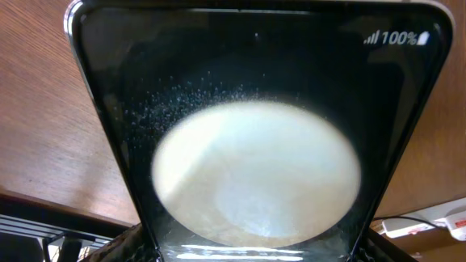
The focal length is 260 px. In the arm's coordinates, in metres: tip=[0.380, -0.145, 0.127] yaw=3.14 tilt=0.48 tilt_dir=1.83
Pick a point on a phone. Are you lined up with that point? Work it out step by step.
Phone: pixel (331, 61)
Spot straight below the gripper: (256, 238)
Error right in the picture ≈ 0.018 m
Error up in the picture ≈ 0.062 m
Picture right, in the arm's axes = (cos(yaw), sin(yaw)) = (cos(3.14), sin(3.14)) = (-1.000, 0.002)
Picture up, in the arm's axes = (-sin(yaw), cos(yaw)) = (-0.002, -1.000)
Move = error right * picture right + error up * picture up = 0.018 * (-1.000, 0.002) + 0.062 * (-0.002, -1.000) = (-0.018, -0.062) m
New position = tip + move = (0.380, -0.145) + (-0.018, -0.062) = (0.362, -0.207) m
Distance to move = sqrt((-0.018)^2 + (-0.062)^2) = 0.065 m
Lined up (within 0.02 m)? 0.065 >= 0.02, so no
